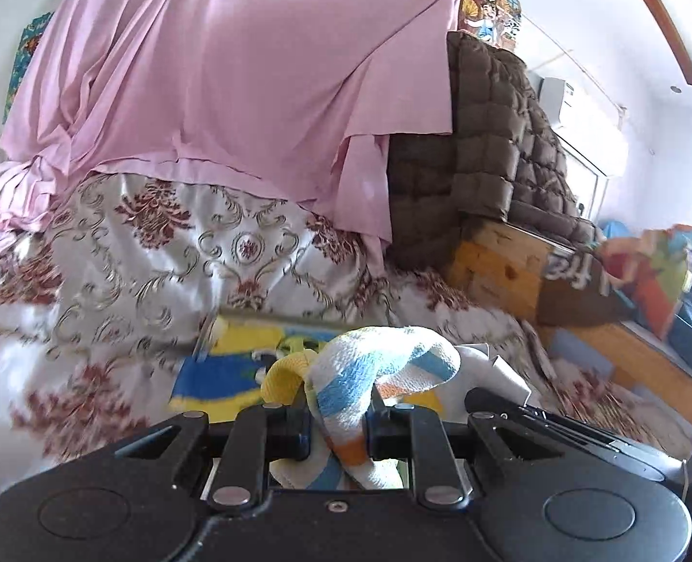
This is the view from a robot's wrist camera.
[request] Next: the floral bedcover seen at (141, 261) or the pink sheet seen at (218, 83), which is closer to the camera?
[reply] The floral bedcover
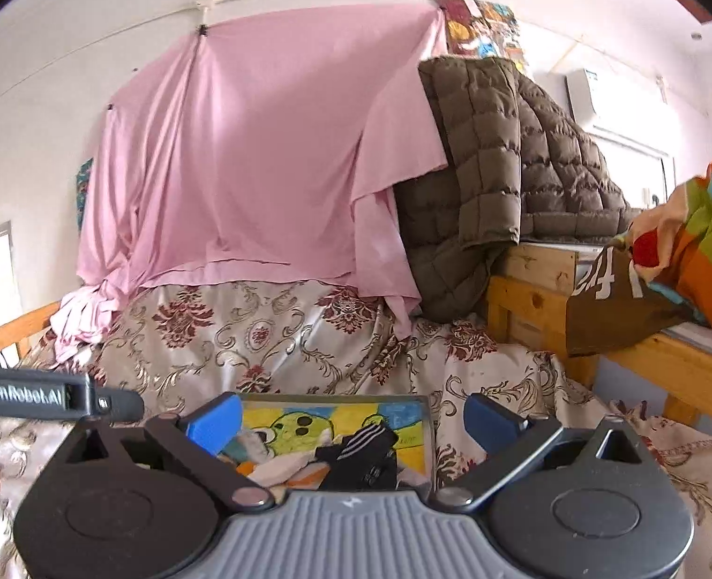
[request] Next: the brown quilted jacket seen at (512, 163) or the spot at pixel (341, 83), which is closer to the camera?
[reply] The brown quilted jacket seen at (512, 163)
